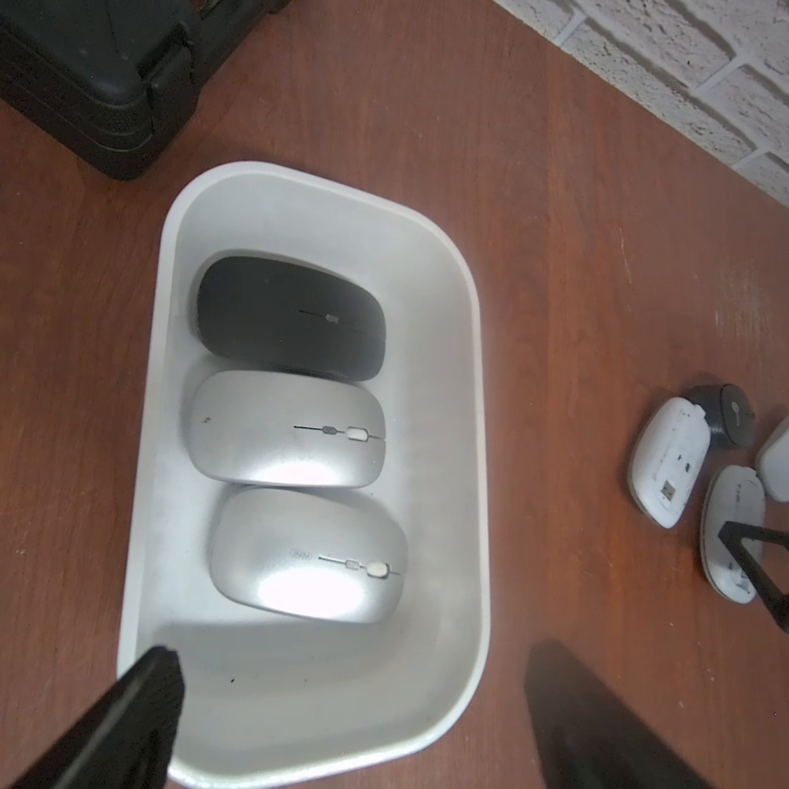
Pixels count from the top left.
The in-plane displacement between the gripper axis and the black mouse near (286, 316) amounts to 39 millimeters left and 20 millimeters up.
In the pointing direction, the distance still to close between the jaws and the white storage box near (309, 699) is 70 millimeters.
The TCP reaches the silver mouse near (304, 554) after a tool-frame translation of 27 millimeters left, 75 millimeters down and 105 millimeters forward.
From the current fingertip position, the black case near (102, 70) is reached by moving 107 millimeters left, 122 millimeters up and 162 millimeters forward.
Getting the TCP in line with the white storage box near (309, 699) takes 24 millimeters left and 129 millimeters down.
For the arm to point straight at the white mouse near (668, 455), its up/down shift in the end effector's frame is 109 millimeters down.
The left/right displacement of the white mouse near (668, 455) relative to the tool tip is 254 millimeters right.
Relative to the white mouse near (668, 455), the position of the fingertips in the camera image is lower.
